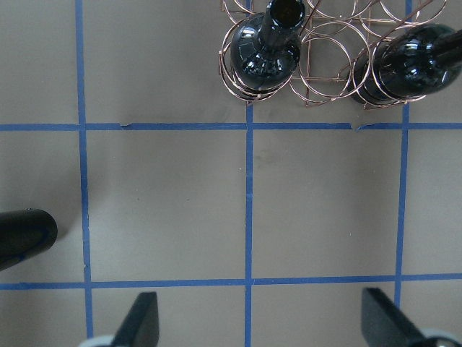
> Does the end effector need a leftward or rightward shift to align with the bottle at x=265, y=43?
The answer is right.
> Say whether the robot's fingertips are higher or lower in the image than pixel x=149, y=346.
In the image, the robot's fingertips appear higher than pixel x=149, y=346.
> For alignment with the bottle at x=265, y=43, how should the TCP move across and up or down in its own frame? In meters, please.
You'd move 0.016m right and 0.159m up.
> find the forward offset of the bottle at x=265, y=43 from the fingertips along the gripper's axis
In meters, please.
About 0.144m.
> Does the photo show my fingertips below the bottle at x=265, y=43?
Yes.
